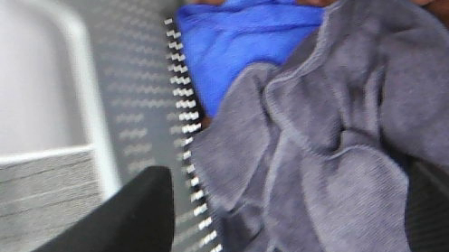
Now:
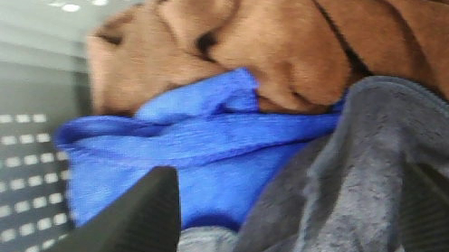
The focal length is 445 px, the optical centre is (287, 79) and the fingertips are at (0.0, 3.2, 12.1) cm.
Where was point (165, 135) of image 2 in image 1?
[242, 12]
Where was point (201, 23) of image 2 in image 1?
out of view
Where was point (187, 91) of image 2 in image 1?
out of view
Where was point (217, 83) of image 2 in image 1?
out of view
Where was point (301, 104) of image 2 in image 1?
[321, 0]
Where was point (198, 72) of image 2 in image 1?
out of view
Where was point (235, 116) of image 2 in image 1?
[282, 6]
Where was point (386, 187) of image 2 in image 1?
[366, 51]
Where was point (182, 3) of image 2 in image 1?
out of view
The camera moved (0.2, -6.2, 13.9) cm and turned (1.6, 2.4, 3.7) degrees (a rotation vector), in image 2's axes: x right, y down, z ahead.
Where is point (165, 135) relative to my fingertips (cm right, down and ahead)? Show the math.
In image 1: (242, 12)
Lens distortion: small
With the camera's turn undone = (242, 12) rotated by (-1.6, -2.4, -3.7) degrees = (219, 28)
Disparity in y = 28 - 135 = -107 px
Pixels from centre = 28 - 79 = -51 px
Depth = (focal length × move down - pixels from centre × move ahead) / disparity = (445 × (-6.2) - (-51) × 13.9) / (-107) = (-2759 - (-708.9)) / (-107) = -2050.1 / (-107) = 19.2 cm
Right of the camera = (x - centre x) × depth / focal length = (165 - 287) × 19.2 / 445 = -5.3 cm
Down from the camera = (y - centre y) × depth / focal length = (135 - 79) × 19.2 / 445 = 2.4 cm
From the fingertips = (right, down, depth) - fingertips = (-5.3, 2.4, 19.2) - (0.0, 3.2, 12.1) = (-5.3, -0.8, 7.1) cm
Between the fingers? no
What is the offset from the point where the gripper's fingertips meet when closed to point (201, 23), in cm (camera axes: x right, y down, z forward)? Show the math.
In image 1: out of view, so can't triangulate
Depth ≈ 18.9 cm
Right of the camera = (x - centre x) × depth / focal length = (201 - 287) × 18.9 / 445 = -3.7 cm
Down from the camera = (y - centre y) × depth / focal length = (23 - 79) × 18.9 / 445 = -2.4 cm
From the fingertips = (right, down, depth) - fingertips = (-3.7, -2.4, 18.9) - (0.0, 3.2, 12.1) = (-3.7, -5.6, 6.8) cm
Between the fingers? no
